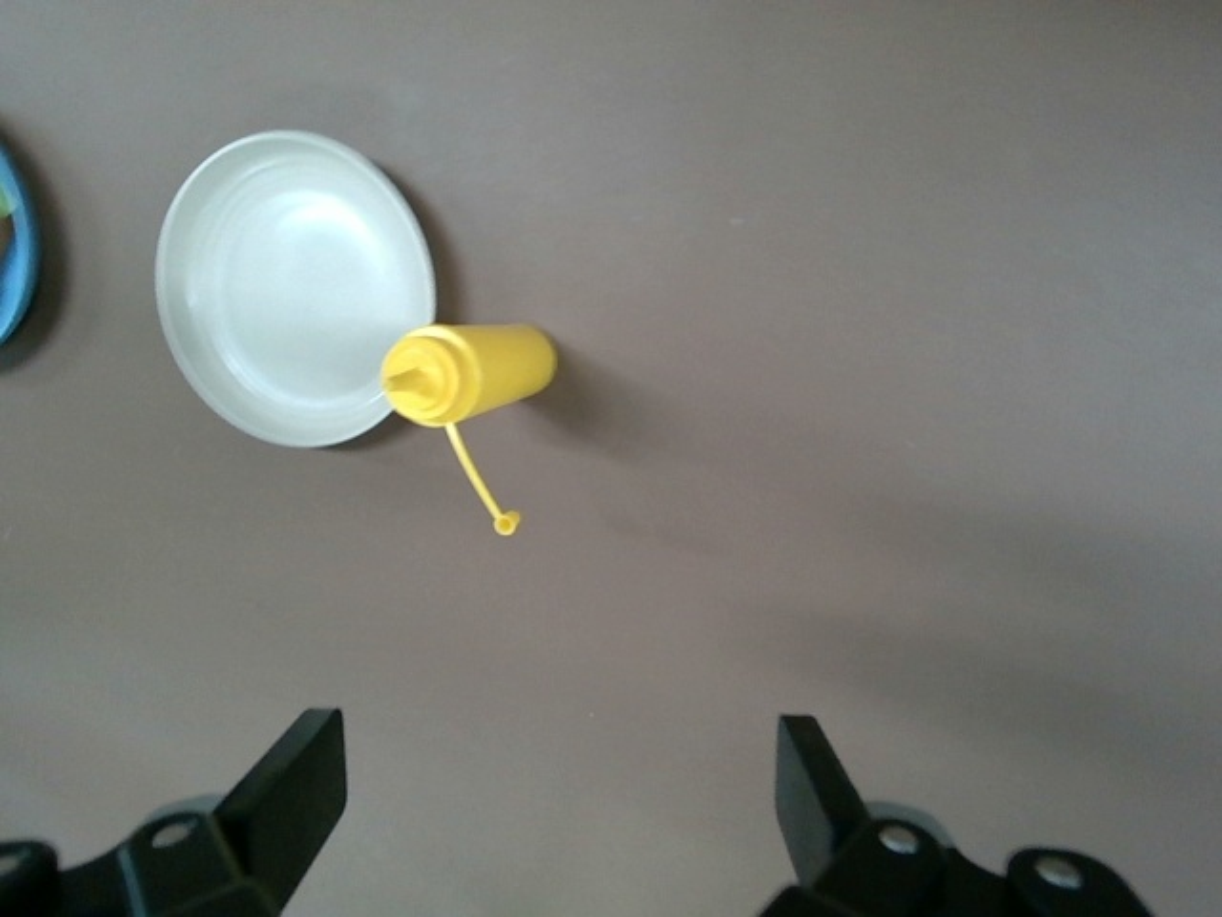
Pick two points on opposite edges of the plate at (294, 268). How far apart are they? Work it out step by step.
Actual size ≈ 20.1 cm
Edge pixels: (228, 419), (353, 151)
Apparent size = √((353 - 228)² + (419 - 151)²) = 296 px
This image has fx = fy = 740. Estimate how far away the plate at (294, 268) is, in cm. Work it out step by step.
Distance = focal length · actual size / apparent size = 740 · 20.1 / 296 = 50.3 cm
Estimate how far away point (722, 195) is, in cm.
43.5
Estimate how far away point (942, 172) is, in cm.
41.0
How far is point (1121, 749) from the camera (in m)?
0.454
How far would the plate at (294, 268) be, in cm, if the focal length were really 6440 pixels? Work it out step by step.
Distance = focal length · actual size / apparent size = 6440 · 20.1 / 296 = 437.3 cm
